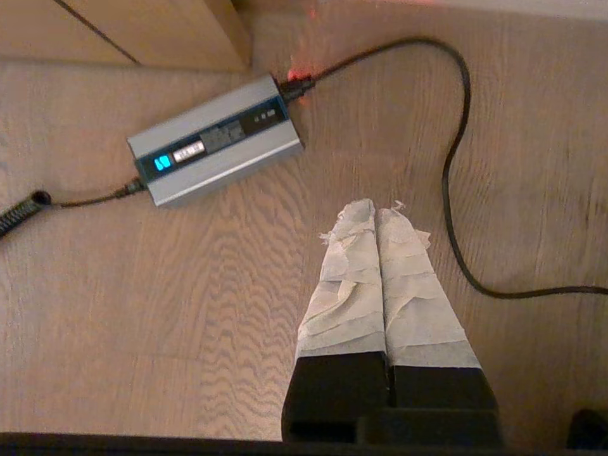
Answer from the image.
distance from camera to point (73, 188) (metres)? 0.62 metres
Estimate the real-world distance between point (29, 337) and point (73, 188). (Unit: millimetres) 230 millimetres
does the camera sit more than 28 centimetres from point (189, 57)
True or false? true
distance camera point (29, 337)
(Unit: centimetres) 63 centimetres
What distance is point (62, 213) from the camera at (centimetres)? 62 centimetres
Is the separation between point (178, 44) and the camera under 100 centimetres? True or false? true
